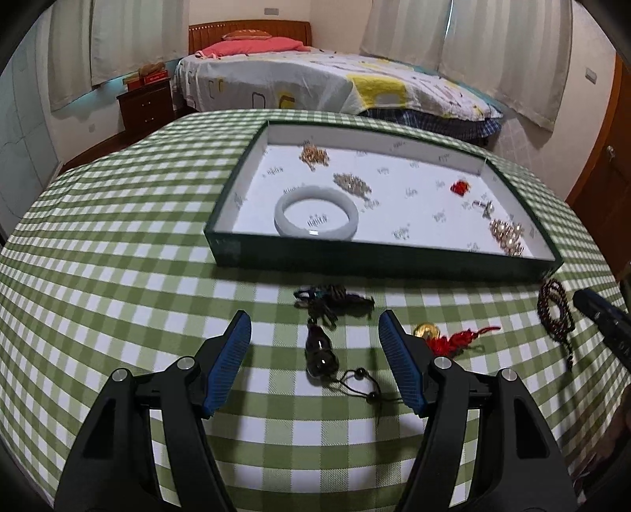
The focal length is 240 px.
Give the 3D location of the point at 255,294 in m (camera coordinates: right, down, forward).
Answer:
(-0.039, 0.026, 0.154)

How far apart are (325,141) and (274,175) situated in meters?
0.098

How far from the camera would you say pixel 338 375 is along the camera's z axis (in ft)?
0.404

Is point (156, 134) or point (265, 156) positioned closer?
point (265, 156)

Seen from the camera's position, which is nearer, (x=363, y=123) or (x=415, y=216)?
(x=415, y=216)

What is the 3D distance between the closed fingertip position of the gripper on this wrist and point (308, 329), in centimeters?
1.2

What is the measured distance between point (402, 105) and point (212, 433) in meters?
0.753

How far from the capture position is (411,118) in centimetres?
60.1

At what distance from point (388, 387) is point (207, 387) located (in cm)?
9.9

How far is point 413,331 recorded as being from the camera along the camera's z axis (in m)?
0.140

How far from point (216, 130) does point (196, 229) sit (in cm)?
27.6

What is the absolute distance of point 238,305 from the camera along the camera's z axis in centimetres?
14.7

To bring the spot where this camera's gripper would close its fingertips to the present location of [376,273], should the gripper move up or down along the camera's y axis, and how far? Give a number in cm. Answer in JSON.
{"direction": "up", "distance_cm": 2.1}

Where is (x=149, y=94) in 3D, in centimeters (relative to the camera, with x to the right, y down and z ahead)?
(-130.0, -124.9, 124.2)

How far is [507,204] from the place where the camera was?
24.8cm

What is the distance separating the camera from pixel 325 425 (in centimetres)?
10.4

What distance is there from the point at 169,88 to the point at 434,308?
2.174 metres

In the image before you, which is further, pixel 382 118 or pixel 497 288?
pixel 382 118

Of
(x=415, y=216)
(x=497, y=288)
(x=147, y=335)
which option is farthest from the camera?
(x=415, y=216)

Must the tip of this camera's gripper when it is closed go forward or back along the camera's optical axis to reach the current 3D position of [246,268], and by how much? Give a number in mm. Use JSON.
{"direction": "forward", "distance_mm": 35}

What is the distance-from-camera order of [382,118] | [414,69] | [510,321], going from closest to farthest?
[510,321] < [382,118] < [414,69]

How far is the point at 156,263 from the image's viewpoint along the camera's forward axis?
161 millimetres

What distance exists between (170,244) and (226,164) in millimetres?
131

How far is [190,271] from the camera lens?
160 mm

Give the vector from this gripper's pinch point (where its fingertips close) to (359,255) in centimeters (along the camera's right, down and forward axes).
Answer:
(2.7, -3.4, 1.8)

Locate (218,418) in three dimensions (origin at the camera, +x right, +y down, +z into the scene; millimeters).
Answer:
(-52, 87, 99)

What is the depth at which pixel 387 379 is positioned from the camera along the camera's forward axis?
122 millimetres
